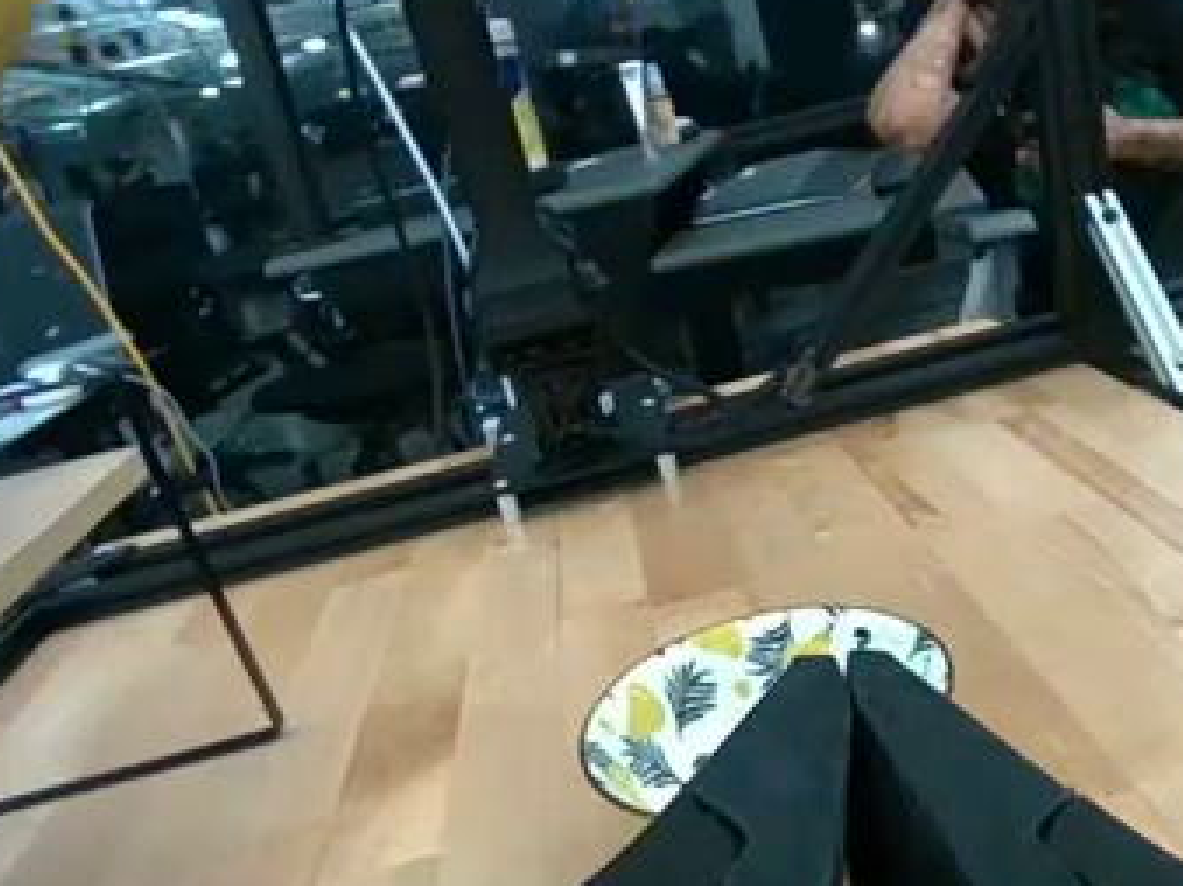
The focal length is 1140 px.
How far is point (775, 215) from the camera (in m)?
1.312
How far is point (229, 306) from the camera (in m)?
3.335
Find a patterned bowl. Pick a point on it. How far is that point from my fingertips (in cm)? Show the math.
Where the fingertips would meet: at (846, 705), depth ≈ 11.0 cm
Patterned bowl: at (673, 705), depth ≈ 40.0 cm
Forward = object depth - fingertip depth = 40.0 - 11.0 = 29.0 cm
Right of the fingertips ≈ -3.4 cm
Down from the fingertips ≈ 5.1 cm
Distance = √(forward² + right² + down²) = √(29.0² + (-3.4)² + 5.1²) = 29.6 cm
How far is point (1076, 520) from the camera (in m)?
0.561
